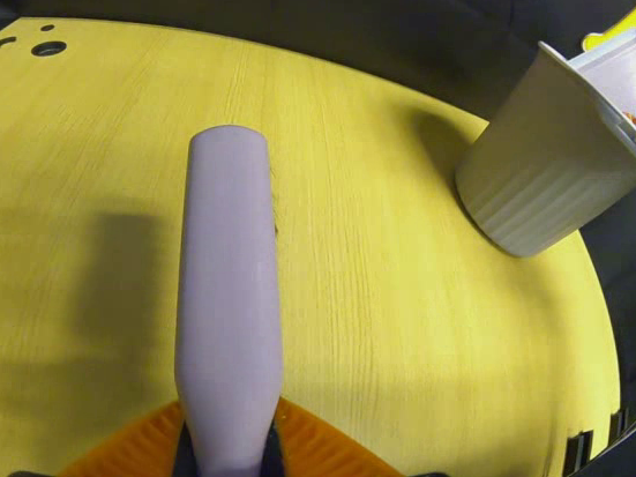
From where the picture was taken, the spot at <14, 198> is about 8 in away.
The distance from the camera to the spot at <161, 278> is 9 in.
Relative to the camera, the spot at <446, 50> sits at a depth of 19 in.
